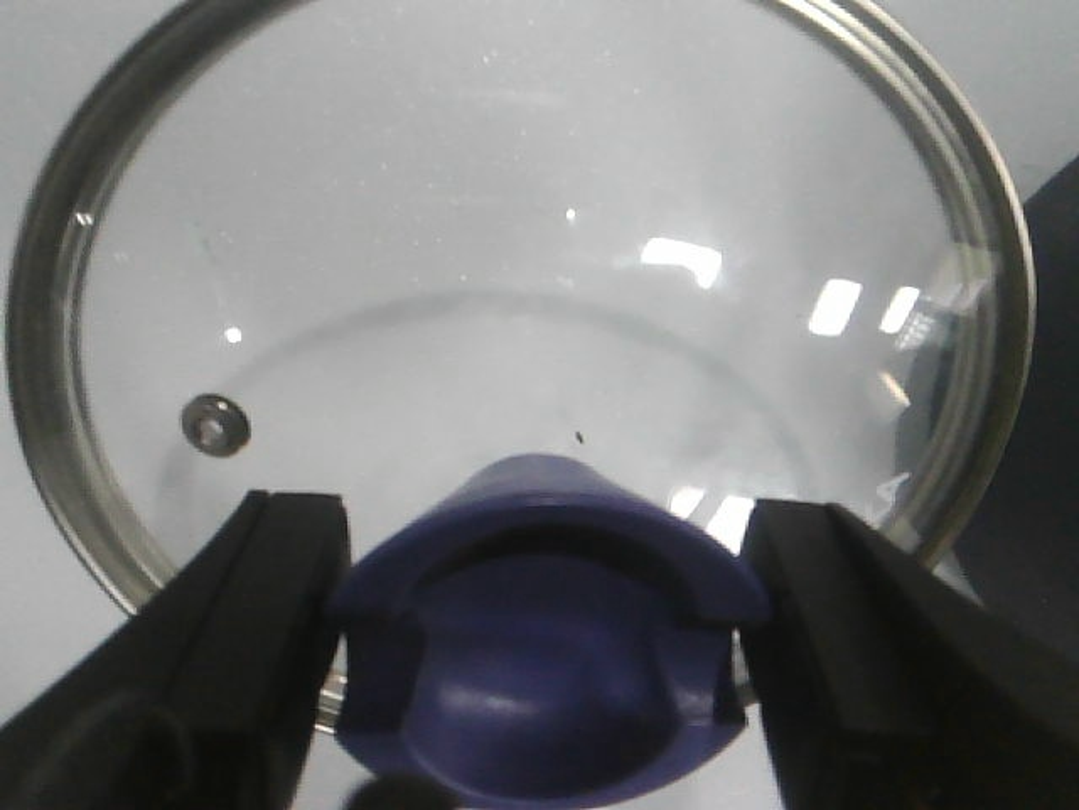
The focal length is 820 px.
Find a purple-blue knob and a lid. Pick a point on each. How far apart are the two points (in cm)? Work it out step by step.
Purple-blue knob: pixel (548, 633), depth ≈ 9.9 cm
Lid: pixel (508, 272), depth ≈ 20.7 cm
Gap in the image plane ≈ 5.6 cm
Depth gap = 20.7 - 9.9 = 10.8 cm
Straight-line distance = sqrt(gap in the image plane^2 + depth gap^2) = sqrt(5.6^2 + 10.8^2) = 12.2 cm
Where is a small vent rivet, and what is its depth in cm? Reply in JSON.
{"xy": [213, 424], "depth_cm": 20.6}
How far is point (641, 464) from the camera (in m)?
0.22
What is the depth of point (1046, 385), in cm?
17.3
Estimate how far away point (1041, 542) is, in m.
0.17
